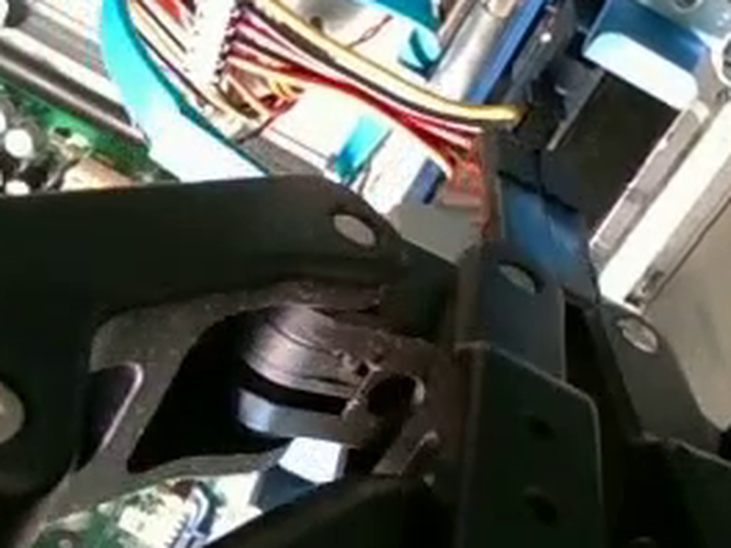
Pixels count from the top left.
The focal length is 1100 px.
- Is point (452, 148) more remote from the camera than point (161, 217)?
- yes
- Is point (181, 275) more remote from the camera than point (1, 405)?
- yes
- Is point (560, 164) more remote from the camera than point (632, 474)?
- yes
- does the camera sit more than 2 inches from point (477, 452)
- yes
- Find the distance between point (560, 164) and point (452, 148). Use inches.
- 0.7 inches
